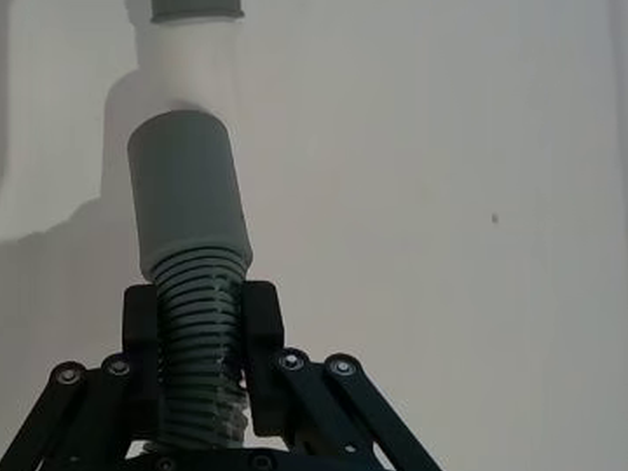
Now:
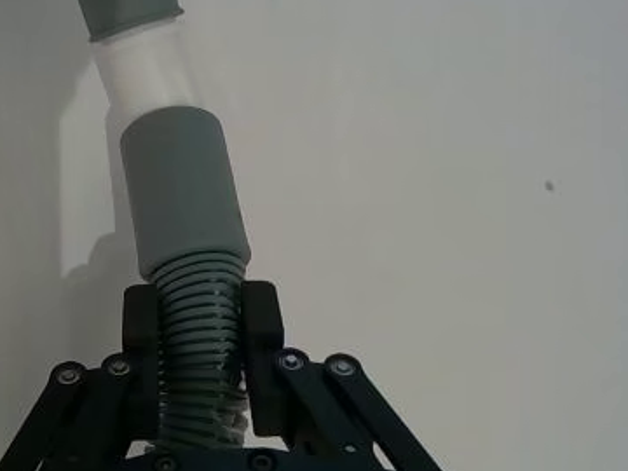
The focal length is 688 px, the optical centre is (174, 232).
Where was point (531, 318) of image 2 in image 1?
[461, 331]
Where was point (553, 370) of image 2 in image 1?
[471, 380]
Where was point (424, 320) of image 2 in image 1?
[372, 319]
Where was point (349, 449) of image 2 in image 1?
on the gripper
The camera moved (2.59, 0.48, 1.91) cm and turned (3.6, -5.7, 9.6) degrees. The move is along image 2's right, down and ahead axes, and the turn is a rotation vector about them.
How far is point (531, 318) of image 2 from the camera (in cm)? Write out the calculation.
Match in image 1: (461, 331)
Lens distortion: small
With the camera's turn undone = (461, 331) rotated by (-3.6, 5.7, -9.6) degrees = (565, 323)
Parallax in x = 565 - 531 = 34 px
Pixels from centre = 565 - 174 = 391 px
Depth = (focal length · move right - pixels from centre · move ahead) / parallax = (688 · 2.59 - 391 · 1.91) / 34 = (1781.92 - 746.81) / 34 = 1035.11 / 34 = 30.4 cm
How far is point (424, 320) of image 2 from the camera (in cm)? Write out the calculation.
Match in image 1: (372, 319)
Lens distortion: small
With the camera's turn undone = (372, 319) rotated by (-3.6, 5.7, -9.6) degrees = (467, 325)
Parallax in x = 467 - 424 = 43 px
Pixels from centre = 467 - 174 = 293 px
Depth = (focal length · move right - pixels from centre · move ahead) / parallax = (688 · 2.59 - 293 · 1.91) / 43 = (1781.92 - 559.63) / 43 = 1222.29 / 43 = 28.4 cm
